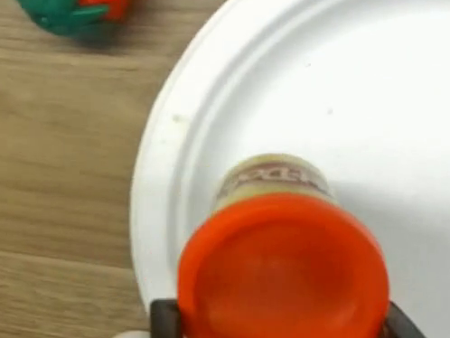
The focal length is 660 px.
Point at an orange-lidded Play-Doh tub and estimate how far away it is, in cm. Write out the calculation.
Pixel: (282, 286)
Edges: (197, 230), (377, 334)
Size in the image = √((377 - 197)² + (334 - 230)²) = 208 px
Actual size ≈ 4.8 cm
Distance = focal length × actual size / size in the image = 660 × 4.8 / 208 = 15.2 cm
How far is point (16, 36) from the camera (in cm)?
26.2
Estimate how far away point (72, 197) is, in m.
0.28
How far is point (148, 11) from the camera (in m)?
0.25
